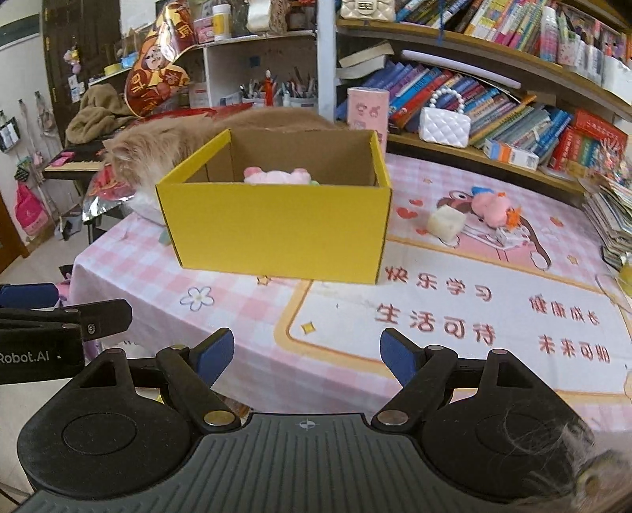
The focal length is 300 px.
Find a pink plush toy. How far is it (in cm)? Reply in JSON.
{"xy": [253, 175], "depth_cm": 33.4}
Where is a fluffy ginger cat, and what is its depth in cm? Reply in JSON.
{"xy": [145, 150], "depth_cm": 44.5}
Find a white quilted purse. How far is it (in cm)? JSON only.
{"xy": [439, 125], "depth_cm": 58.6}
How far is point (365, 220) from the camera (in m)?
0.268
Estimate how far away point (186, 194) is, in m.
0.276
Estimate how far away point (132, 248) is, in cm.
38.4
